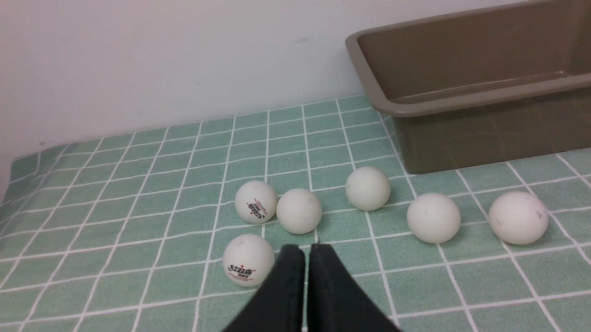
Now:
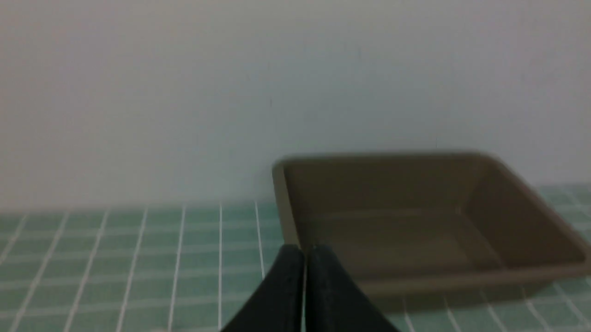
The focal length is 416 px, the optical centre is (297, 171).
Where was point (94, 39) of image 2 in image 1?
out of view
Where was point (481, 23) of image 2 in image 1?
out of view
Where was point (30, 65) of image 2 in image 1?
out of view
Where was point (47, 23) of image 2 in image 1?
out of view
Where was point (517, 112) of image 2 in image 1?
out of view
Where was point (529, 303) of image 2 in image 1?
out of view
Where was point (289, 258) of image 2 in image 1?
on the gripper
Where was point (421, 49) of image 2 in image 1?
out of view
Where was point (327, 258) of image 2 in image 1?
on the gripper
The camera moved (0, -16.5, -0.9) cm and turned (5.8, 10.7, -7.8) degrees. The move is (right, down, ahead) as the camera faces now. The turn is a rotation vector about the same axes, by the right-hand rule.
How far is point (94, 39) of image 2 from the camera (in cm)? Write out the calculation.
Same point in image 1: out of view, so can't triangulate
Depth by eye: about 47.9 cm
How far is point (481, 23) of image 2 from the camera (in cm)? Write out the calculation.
Same point in image 1: out of view, so can't triangulate
Depth by eye: about 53.2 cm
